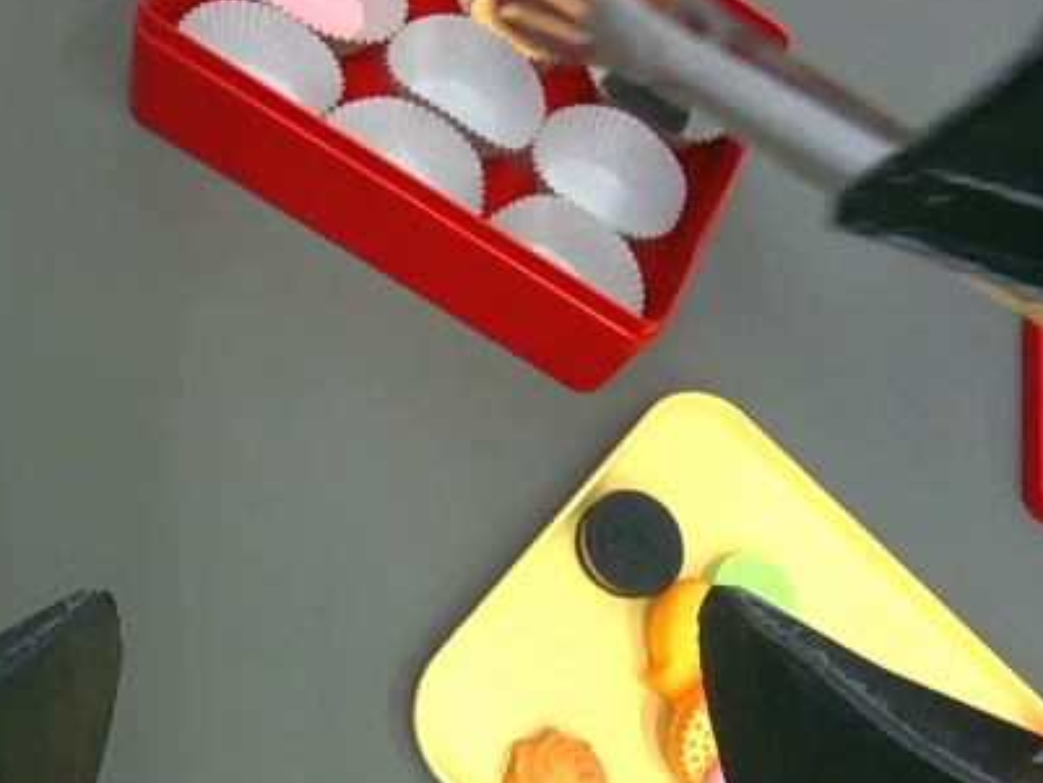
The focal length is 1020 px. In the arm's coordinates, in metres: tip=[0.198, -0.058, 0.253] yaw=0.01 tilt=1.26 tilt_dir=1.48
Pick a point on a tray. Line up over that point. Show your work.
Tray: pixel (547, 651)
Going straight down, the gripper lands at: (222, 770)
Error right in the picture ~ 0.127 m
Error up in the picture ~ 0.050 m
Picture right, in the arm's axes = (cos(yaw), sin(yaw)) = (cos(0.01), sin(0.01)) = (1.000, 0.010)
Picture up, in the arm's axes = (-sin(yaw), cos(yaw)) = (-0.010, 1.000)
Move = error right * picture right + error up * picture up = 0.127 * (1.000, 0.010) + 0.050 * (-0.010, 1.000) = (0.127, 0.051) m
New position = tip + move = (0.198, -0.058) + (0.127, 0.051) = (0.325, -0.007) m
Length of the move = sqrt(0.127**2 + 0.051**2) = 0.137 m
Already lined up (within 0.02 m)? 0.137 >= 0.02, so no
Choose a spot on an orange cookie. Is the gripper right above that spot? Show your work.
Orange cookie: pixel (674, 623)
Going straight down, the gripper lands at: (222, 770)
Error right in the picture ~ 0.176 m
Error up in the picture ~ 0.060 m
Picture right, in the arm's axes = (cos(yaw), sin(yaw)) = (cos(0.01), sin(0.01)) = (1.000, 0.010)
Picture up, in the arm's axes = (-sin(yaw), cos(yaw)) = (-0.010, 1.000)
Move = error right * picture right + error up * picture up = 0.176 * (1.000, 0.010) + 0.060 * (-0.010, 1.000) = (0.175, 0.062) m
New position = tip + move = (0.198, -0.058) + (0.175, 0.062) = (0.373, 0.004) m
Length of the move = sqrt(0.175**2 + 0.062**2) = 0.186 m
Lined up (within 0.02 m)? 0.186 >= 0.02, so no
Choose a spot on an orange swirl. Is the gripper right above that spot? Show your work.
Orange swirl: pixel (552, 781)
Going straight down, the gripper lands at: (222, 770)
Error right in the picture ~ 0.122 m
Error up in the picture ~ -0.002 m
Picture right, in the arm's axes = (cos(yaw), sin(yaw)) = (cos(0.01), sin(0.01)) = (1.000, 0.010)
Picture up, in the arm's axes = (-sin(yaw), cos(yaw)) = (-0.010, 1.000)
Move = error right * picture right + error up * picture up = 0.122 * (1.000, 0.010) + (-0.002) * (-0.010, 1.000) = (0.122, -0.001) m
New position = tip + move = (0.198, -0.058) + (0.122, -0.001) = (0.320, -0.059) m
Length of the move = sqrt(0.122**2 + (-0.001)**2) = 0.122 m
Lined up (within 0.02 m)? 0.122 >= 0.02, so no
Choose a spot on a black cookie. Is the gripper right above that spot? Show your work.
Black cookie: pixel (628, 531)
Going straight down, the gripper lands at: (222, 770)
Error right in the picture ~ 0.161 m
Error up in the picture ~ 0.100 m
Picture right, in the arm's axes = (cos(yaw), sin(yaw)) = (cos(0.01), sin(0.01)) = (1.000, 0.010)
Picture up, in the arm's axes = (-sin(yaw), cos(yaw)) = (-0.010, 1.000)
Move = error right * picture right + error up * picture up = 0.161 * (1.000, 0.010) + 0.100 * (-0.010, 1.000) = (0.160, 0.102) m
New position = tip + move = (0.198, -0.058) + (0.160, 0.102) = (0.358, 0.044) m
Length of the move = sqrt(0.160**2 + 0.102**2) = 0.190 m
Lined up (within 0.02 m)? 0.190 >= 0.02, so no
